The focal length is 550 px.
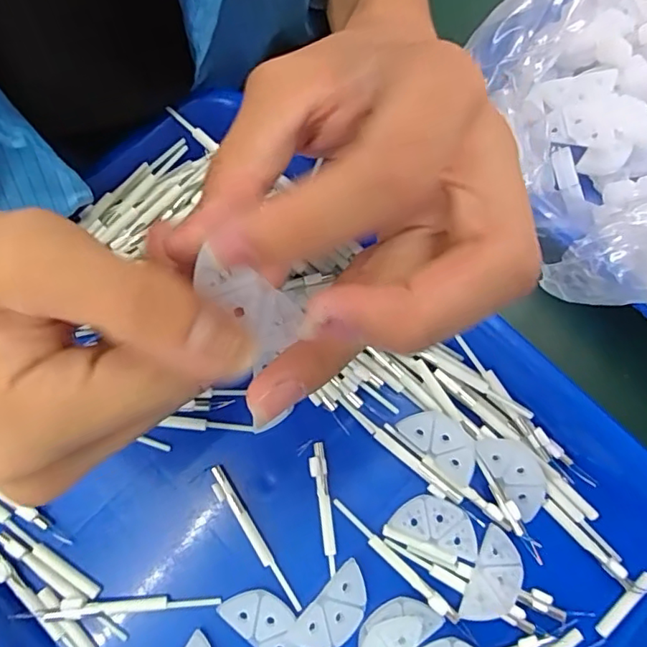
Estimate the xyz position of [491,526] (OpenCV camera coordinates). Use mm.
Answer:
(73, 88, 240)

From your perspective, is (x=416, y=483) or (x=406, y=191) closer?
(x=406, y=191)

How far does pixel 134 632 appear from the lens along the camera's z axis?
230 millimetres

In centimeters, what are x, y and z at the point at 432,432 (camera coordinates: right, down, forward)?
(4.9, 4.9, 24.9)

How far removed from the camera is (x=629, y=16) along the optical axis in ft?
0.980

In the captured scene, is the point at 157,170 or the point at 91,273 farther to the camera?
the point at 157,170

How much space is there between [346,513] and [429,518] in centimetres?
3.6

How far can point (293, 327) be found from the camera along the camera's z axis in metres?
0.151

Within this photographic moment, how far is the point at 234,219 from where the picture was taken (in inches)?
4.98

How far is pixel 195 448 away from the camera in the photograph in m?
0.250

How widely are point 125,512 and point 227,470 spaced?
1.91 inches

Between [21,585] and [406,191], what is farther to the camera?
[21,585]

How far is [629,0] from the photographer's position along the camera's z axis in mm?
299

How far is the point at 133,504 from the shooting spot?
246mm

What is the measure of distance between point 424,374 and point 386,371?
18mm

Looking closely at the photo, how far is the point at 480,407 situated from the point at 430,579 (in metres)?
0.078

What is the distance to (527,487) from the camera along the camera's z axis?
0.243 m

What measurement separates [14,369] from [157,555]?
0.137 m

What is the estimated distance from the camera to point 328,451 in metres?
0.252

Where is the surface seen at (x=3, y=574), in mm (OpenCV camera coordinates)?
(-134, 105, 230)

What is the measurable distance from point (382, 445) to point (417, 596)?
64 mm

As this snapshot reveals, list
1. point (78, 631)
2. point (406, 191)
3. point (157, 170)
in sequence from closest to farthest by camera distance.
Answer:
point (406, 191) < point (78, 631) < point (157, 170)

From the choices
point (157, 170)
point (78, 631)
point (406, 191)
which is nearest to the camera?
point (406, 191)
